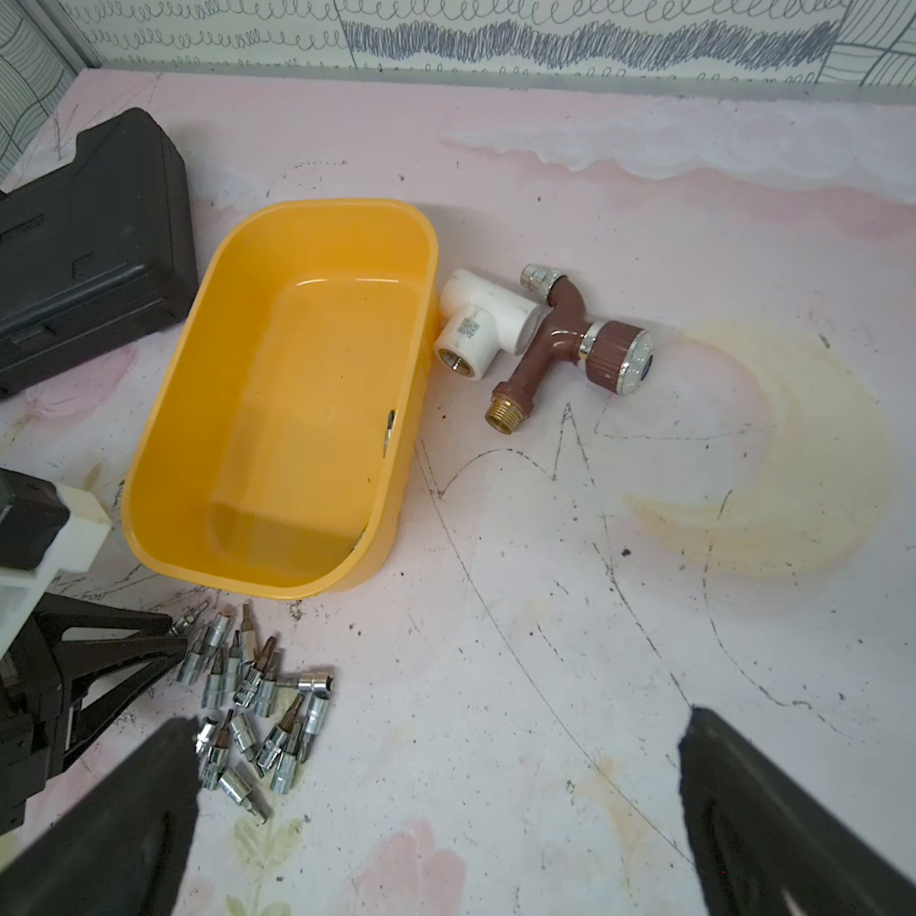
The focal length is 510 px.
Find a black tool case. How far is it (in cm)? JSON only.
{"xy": [51, 272], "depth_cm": 39.1}
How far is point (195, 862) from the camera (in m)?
0.284
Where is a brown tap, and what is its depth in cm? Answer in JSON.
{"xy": [611, 348], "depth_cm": 29.9}
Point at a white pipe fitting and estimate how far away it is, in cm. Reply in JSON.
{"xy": [494, 319], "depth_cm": 32.8}
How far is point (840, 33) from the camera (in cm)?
36.6
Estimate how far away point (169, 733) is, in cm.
8.8
